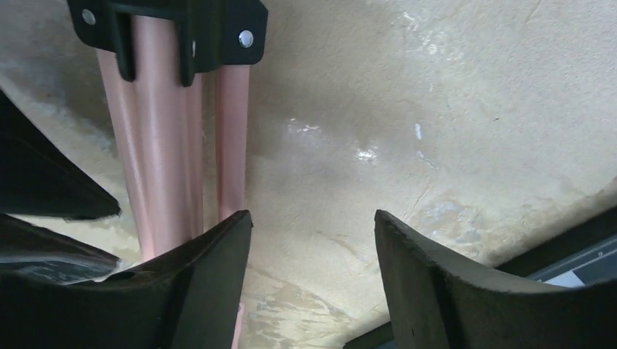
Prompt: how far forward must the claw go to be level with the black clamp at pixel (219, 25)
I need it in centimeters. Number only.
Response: 2.2

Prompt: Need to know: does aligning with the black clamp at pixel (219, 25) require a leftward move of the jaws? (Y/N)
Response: Y

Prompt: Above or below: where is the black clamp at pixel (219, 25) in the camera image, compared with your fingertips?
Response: above

